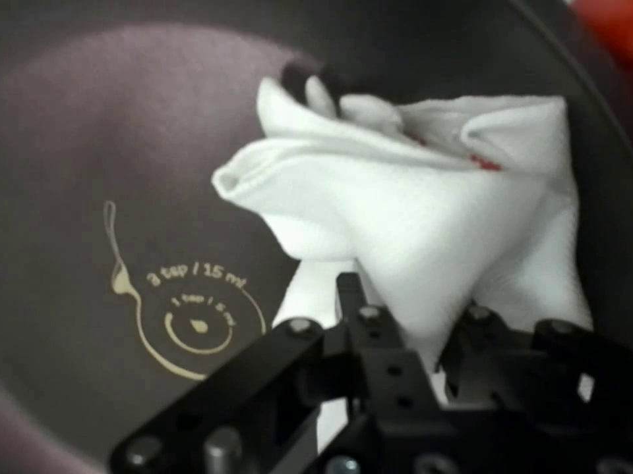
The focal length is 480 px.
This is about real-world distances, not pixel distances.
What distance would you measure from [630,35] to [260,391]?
143mm

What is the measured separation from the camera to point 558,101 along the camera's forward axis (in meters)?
0.138

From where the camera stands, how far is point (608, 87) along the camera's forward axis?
13.1 cm

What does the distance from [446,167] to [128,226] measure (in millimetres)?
125

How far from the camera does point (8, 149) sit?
18.1cm

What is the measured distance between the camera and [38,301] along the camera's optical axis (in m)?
0.210

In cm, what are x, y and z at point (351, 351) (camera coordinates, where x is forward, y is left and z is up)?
(11.5, -0.8, -2.7)

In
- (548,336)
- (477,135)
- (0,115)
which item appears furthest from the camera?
(0,115)

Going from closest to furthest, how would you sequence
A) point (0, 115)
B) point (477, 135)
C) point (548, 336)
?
point (548, 336) → point (477, 135) → point (0, 115)

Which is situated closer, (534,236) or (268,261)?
(534,236)

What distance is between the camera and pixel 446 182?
0.133 metres

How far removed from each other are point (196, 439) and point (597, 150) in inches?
5.23

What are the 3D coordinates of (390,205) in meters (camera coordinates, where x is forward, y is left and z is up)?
(0.137, -0.021, 0.009)

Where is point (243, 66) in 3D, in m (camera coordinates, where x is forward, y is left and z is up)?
(0.161, 0.024, 0.057)

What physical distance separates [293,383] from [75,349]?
15.4cm

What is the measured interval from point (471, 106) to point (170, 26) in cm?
10.0

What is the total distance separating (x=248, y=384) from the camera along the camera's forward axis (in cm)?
9.9

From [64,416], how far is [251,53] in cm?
19.9

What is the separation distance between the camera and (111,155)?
0.180m

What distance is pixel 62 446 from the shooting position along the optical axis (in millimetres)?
245

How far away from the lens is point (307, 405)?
4.64 inches
